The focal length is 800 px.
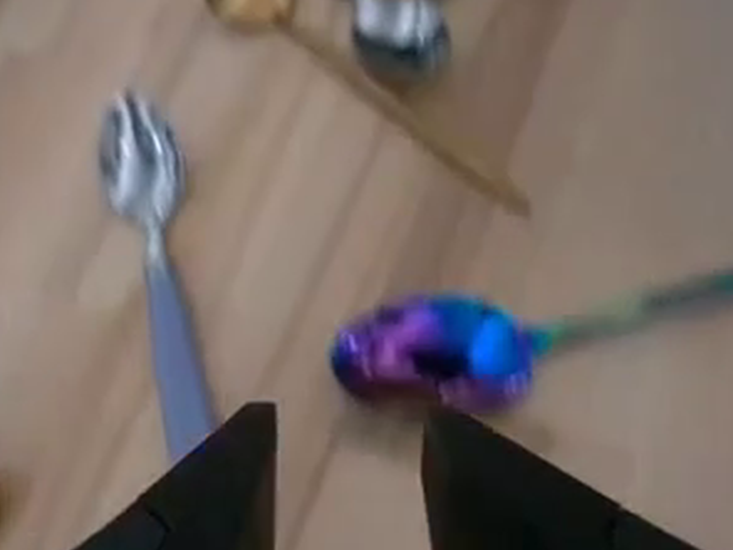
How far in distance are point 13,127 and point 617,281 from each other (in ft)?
0.820

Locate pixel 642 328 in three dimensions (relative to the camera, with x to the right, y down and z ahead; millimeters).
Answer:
(85, 17, 258)

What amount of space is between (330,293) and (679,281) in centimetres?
11.2

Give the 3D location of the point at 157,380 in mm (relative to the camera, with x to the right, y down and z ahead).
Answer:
(-73, 36, 271)

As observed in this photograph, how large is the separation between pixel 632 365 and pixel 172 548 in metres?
0.212

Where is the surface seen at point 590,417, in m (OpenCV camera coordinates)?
(0.067, 0.043, 0.247)

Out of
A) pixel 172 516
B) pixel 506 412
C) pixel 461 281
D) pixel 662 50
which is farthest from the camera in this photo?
pixel 662 50

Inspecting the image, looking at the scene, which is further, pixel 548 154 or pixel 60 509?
pixel 548 154

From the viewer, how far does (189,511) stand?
71 millimetres

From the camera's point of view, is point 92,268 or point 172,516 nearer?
point 172,516

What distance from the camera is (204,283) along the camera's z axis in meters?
0.286

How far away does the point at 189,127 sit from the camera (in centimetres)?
31.9

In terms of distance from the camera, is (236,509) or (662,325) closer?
(236,509)

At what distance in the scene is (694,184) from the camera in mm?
277

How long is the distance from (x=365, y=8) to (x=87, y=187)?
0.427 ft

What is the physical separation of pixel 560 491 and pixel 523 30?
0.266m

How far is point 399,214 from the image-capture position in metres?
0.288

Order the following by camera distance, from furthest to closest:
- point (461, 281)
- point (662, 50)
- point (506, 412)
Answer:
point (662, 50), point (461, 281), point (506, 412)

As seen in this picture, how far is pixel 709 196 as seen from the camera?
0.901 feet

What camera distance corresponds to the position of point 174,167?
303 mm

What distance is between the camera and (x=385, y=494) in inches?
9.62

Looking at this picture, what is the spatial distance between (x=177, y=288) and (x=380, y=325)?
8.8cm

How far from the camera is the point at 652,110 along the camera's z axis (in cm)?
29.2
